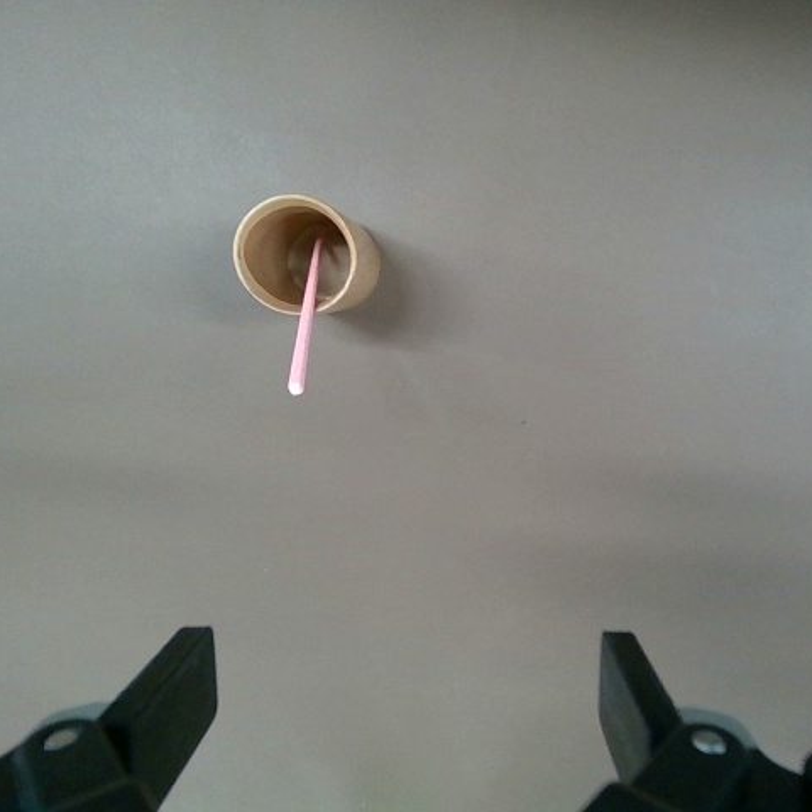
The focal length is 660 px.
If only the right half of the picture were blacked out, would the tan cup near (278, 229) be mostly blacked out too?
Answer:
no
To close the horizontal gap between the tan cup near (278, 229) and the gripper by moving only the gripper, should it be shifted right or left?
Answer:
left
